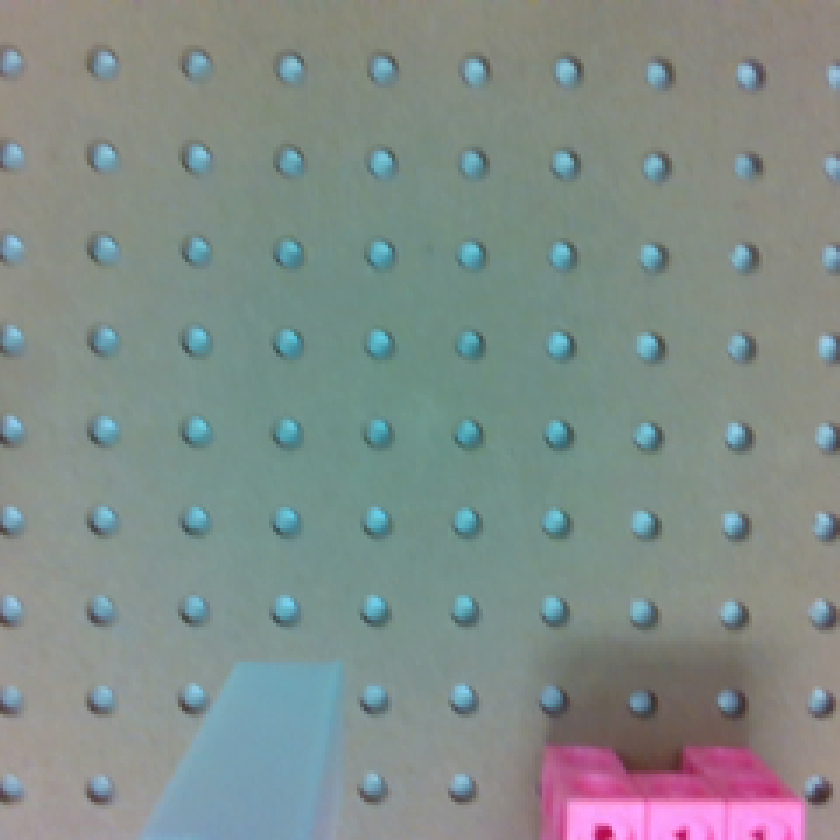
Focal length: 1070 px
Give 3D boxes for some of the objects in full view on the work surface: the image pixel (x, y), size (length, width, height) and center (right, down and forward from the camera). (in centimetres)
- pink plastic block: [701, 761]; [2.1, 0.4, 2.1]; [8.2, 9.3, 29.7] cm

